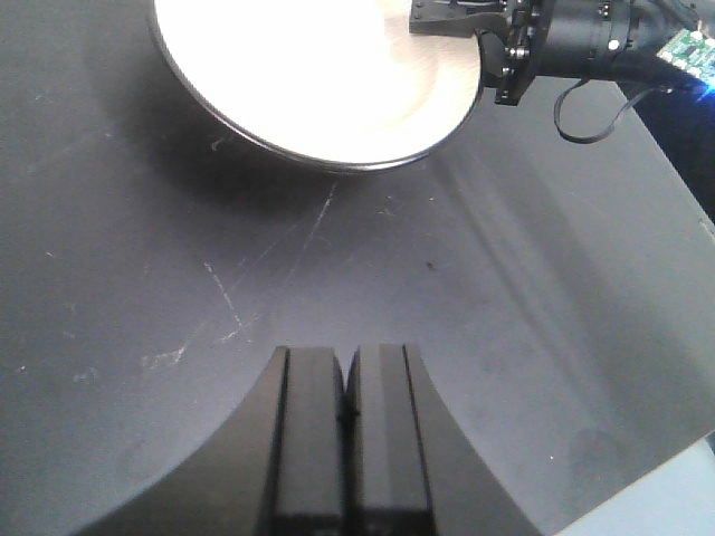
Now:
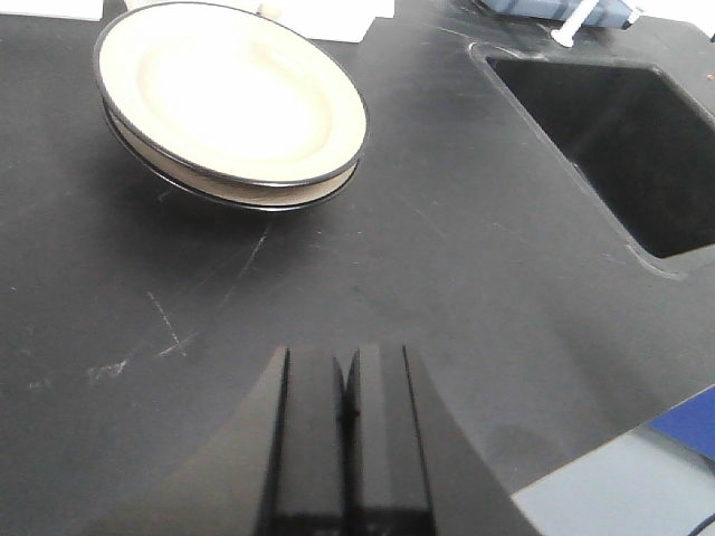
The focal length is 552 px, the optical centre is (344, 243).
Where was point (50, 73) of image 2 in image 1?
out of view
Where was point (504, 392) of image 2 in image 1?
[584, 391]
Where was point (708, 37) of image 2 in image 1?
out of view
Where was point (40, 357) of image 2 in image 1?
[86, 342]
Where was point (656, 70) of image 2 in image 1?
out of view
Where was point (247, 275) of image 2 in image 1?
[312, 245]
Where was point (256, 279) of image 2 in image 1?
[322, 251]
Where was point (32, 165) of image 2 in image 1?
[65, 97]
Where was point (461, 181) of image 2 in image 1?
[537, 142]
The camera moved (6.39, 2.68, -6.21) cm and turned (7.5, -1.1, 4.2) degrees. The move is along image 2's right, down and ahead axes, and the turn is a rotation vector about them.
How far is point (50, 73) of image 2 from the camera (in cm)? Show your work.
Match in image 1: out of view, so can't triangulate
Depth by eye ≈ 49.7 cm
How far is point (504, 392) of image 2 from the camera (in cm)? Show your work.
Match in image 1: (584, 391)
Lens distortion: small
Without the rotation = (584, 391) rotated by (-7.5, 1.1, -4.2) degrees = (621, 454)
Shift in x = 621 - 504 = 117 px
Pixels from centre = 621 - 344 = 277 px
Depth = (focal length × move right - pixels from centre × move ahead) / shift = (552 × 6.39 - 277 × (-6.21)) / 117 = (3527.28 - (-1720.17)) / 117 = 5247.45 / 117 = 44.9 cm
